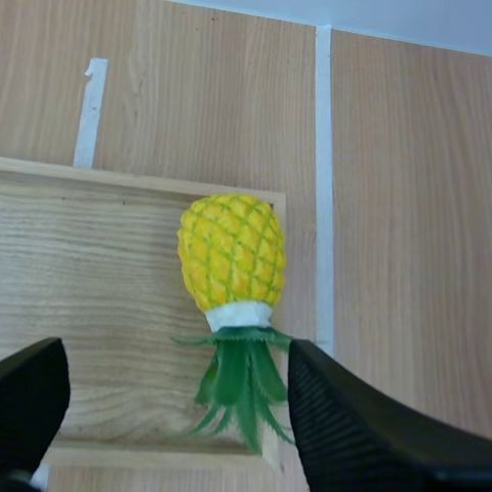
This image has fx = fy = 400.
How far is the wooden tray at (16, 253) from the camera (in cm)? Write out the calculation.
Actual size ≈ 15.9 cm
Edge pixels: (81, 464), (88, 170)
Apparent size = √((88 - 81)² + (464 - 170)²) = 294 px
Depth = focal length × actual size / apparent size = 400 × 15.9 / 294 = 21.6 cm
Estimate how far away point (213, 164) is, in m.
0.271
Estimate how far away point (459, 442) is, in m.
0.060
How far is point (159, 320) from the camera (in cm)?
23.5
